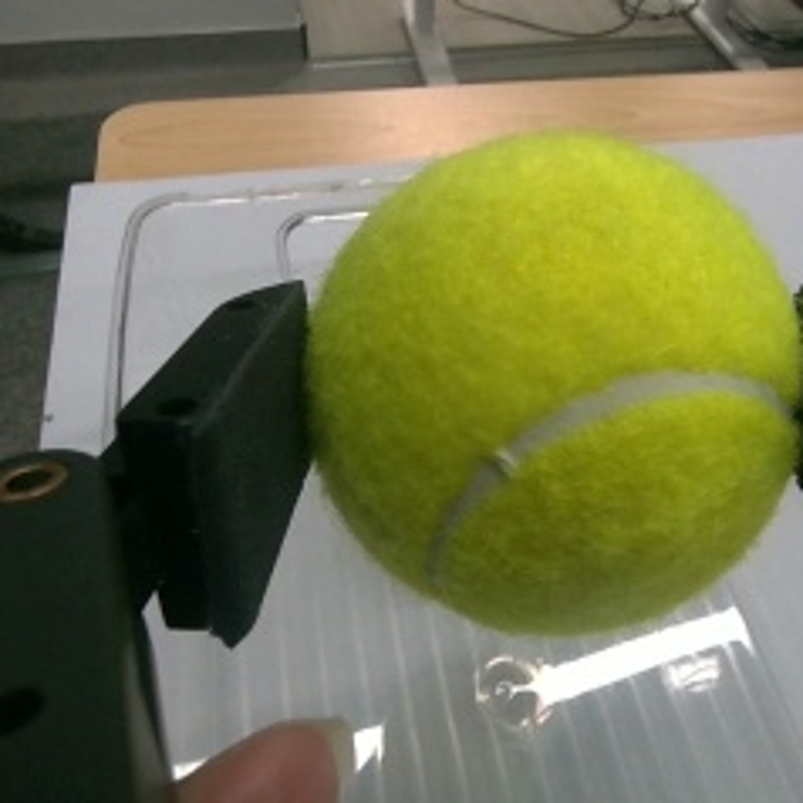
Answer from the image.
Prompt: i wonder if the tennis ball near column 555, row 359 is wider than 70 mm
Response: No

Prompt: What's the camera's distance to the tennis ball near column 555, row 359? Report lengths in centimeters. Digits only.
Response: 6.6

